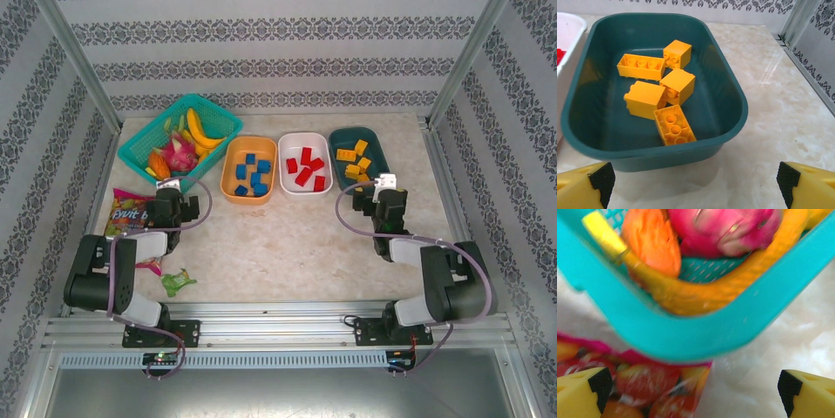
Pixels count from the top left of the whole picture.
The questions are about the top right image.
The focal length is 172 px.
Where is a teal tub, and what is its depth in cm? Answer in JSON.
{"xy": [728, 103], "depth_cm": 19.6}
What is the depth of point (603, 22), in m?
0.248
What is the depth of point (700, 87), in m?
0.265
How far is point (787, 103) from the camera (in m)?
0.270
